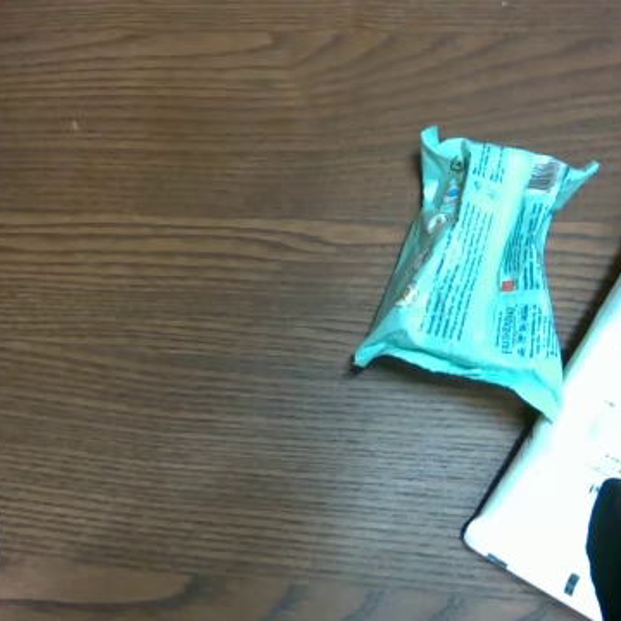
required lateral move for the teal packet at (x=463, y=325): right
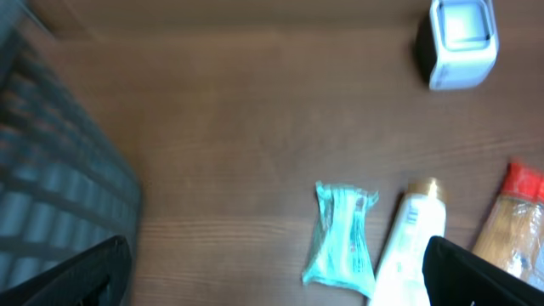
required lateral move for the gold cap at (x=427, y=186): right
